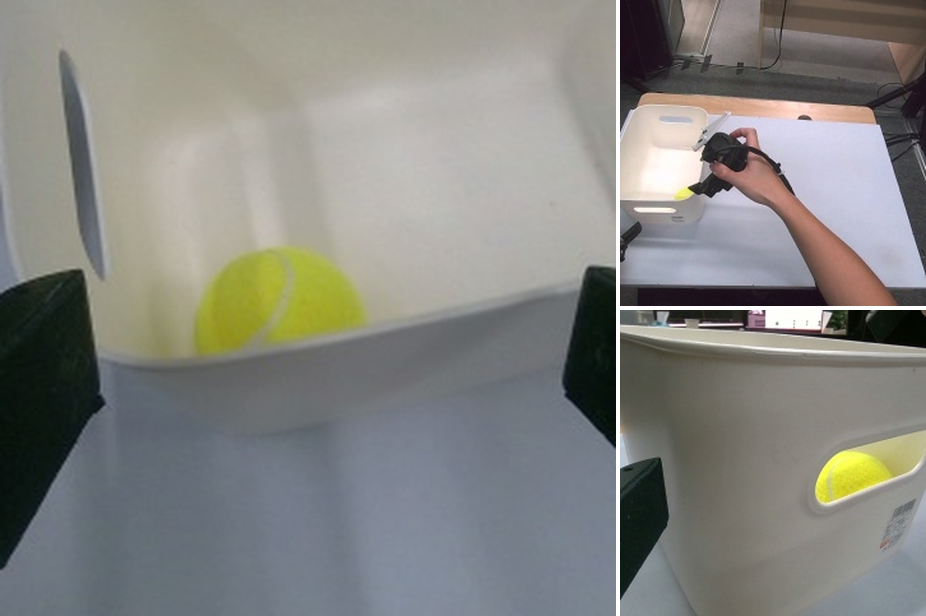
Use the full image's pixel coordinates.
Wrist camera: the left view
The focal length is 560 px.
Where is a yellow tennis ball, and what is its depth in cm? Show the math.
Location: (278, 299)
Edges: (200, 309), (349, 284)
Size in pixels = √((349 − 200)² + (309 − 284)²) = 151 px
True size ≈ 7.0 cm
Distance from the camera = focal length × true size ÷ size in pixels = 560 × 7.0 ÷ 151 = 26.0 cm
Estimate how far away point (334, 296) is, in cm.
25.3
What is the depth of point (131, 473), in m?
0.241
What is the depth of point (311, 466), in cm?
23.9
